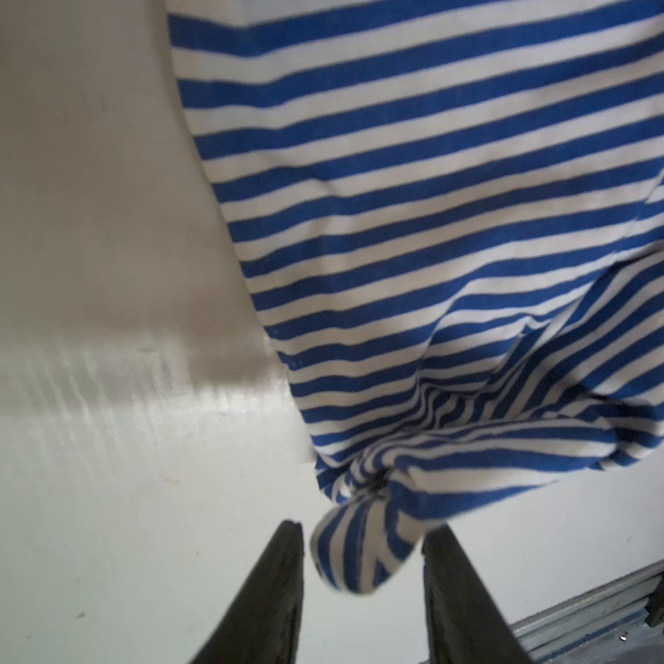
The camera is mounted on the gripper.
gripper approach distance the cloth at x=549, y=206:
37 millimeters
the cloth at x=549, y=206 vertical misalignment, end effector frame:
72 millimeters up
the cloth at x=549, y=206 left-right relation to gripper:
Right
